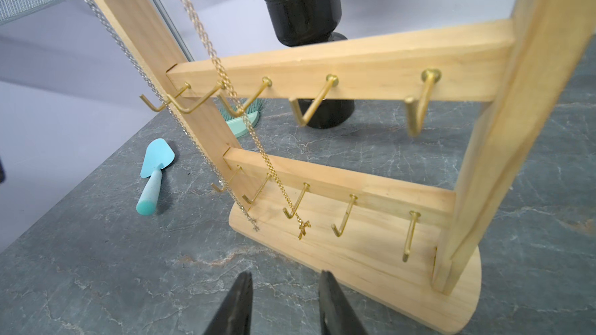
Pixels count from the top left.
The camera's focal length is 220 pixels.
1. Which way must the camera pan, right or left, for the pale wooden stand at 505,63 to arrive at the middle of the frame?
right
2. Which direction, right or left, do you sweep the small gold hook at 353,198 to get it farther from the gripper, as the camera sees it?
right
